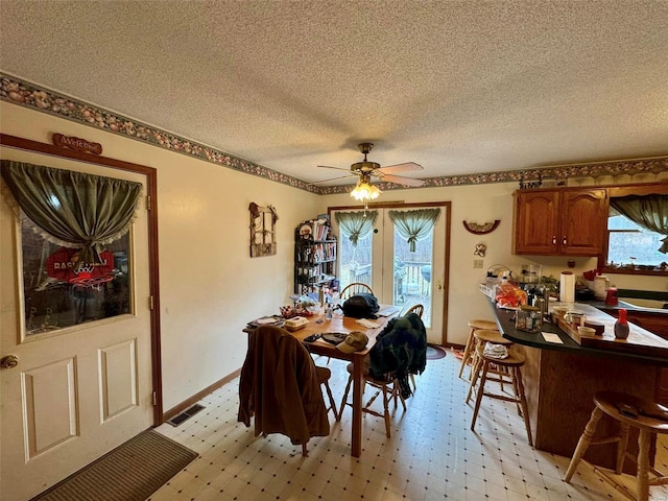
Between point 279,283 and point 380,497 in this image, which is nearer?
point 380,497

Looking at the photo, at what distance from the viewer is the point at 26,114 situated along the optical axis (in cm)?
157

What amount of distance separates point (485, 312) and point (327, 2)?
3817 millimetres

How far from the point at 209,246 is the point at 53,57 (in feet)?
5.46

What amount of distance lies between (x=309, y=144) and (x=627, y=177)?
3509 mm

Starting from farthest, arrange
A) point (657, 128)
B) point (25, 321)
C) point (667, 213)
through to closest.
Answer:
point (667, 213) > point (657, 128) > point (25, 321)

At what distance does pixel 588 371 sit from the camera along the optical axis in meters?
1.87

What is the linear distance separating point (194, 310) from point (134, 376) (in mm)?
668

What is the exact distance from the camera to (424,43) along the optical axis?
1.23 m

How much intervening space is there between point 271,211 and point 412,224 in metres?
2.04

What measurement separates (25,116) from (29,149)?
0.62 feet

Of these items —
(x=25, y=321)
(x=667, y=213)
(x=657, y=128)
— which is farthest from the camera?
(x=667, y=213)

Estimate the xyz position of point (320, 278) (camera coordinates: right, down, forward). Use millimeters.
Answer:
(-206, 437, 4285)

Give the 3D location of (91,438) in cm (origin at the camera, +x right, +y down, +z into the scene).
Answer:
(-169, 131, 189)

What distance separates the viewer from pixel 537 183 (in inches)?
130

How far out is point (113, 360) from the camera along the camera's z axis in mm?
2010

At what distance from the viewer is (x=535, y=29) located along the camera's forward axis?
1.15m

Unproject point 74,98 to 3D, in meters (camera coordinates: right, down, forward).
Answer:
(-1.66, -0.97, 1.74)

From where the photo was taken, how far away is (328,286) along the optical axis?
4.42 m

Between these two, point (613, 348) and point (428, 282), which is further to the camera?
point (428, 282)

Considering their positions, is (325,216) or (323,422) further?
(325,216)

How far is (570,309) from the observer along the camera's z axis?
2.31 meters

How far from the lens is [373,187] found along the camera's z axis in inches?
97.5
